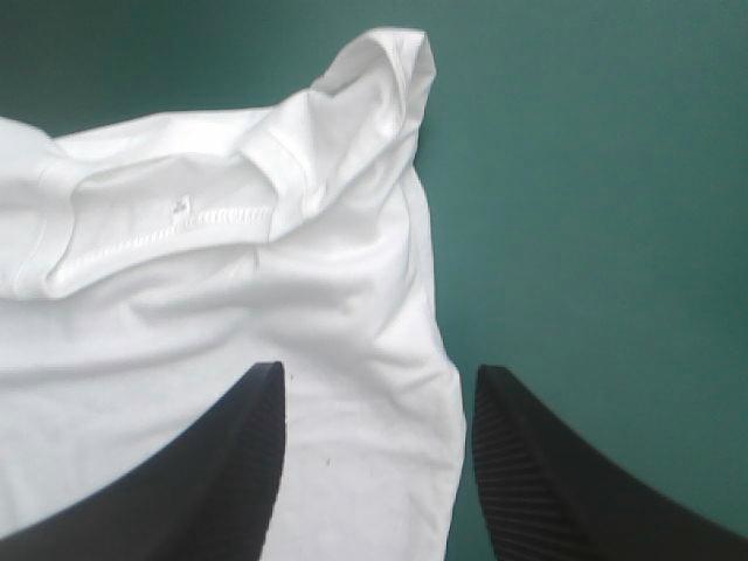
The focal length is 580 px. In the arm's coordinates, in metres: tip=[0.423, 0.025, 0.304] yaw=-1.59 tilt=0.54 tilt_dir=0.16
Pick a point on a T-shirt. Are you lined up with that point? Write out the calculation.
T-shirt: at (234, 282)
Spot straight below the gripper: (410, 371)
Offset right in the picture ≈ -0.100 m
Offset up in the picture ≈ 0.048 m
Picture right, in the arm's axes = (cos(yaw), sin(yaw)) = (cos(-1.59), sin(-1.59)) = (-0.019, -1.000)
Picture up, in the arm's axes = (-sin(yaw), cos(yaw)) = (1.000, -0.019)
Move = offset right × picture right + offset up × picture up = -0.100 × (-0.019, -1.000) + 0.048 × (1.000, -0.019) = (0.050, 0.099) m
New position = tip + move = (0.423, 0.025) + (0.050, 0.099) = (0.473, 0.124) m
Length of the move = √(0.050² + 0.099²) = 0.111 m
Lined up (within 0.02 m)? 0.111 ≥ 0.02, so no
